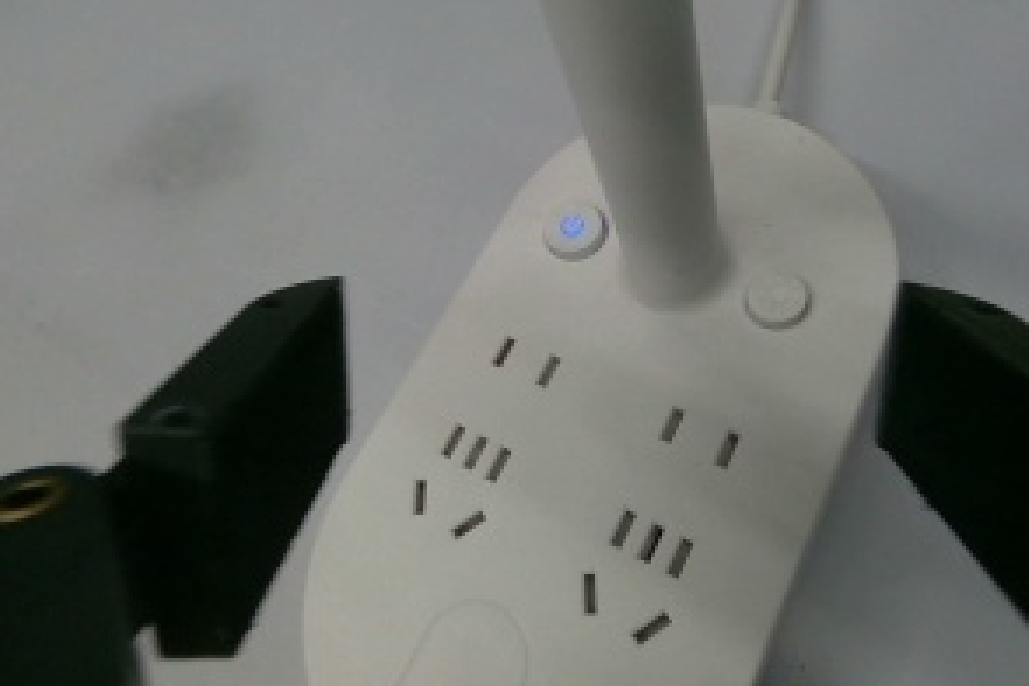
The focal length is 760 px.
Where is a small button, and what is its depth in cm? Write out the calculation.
Position in the image: (778, 292)
Edge pixels: (747, 299), (810, 299)
Span in pixels = 810 - 747 = 63 px
Actual span ~ 1.4 cm
Distance = focal length * actual span / span in pixels = 760 * 1.4 / 63 = 16.9 cm
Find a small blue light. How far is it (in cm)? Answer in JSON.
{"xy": [572, 225], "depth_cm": 19.7}
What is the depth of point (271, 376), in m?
0.077
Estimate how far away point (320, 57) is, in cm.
30.7
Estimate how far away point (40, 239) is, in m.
0.300
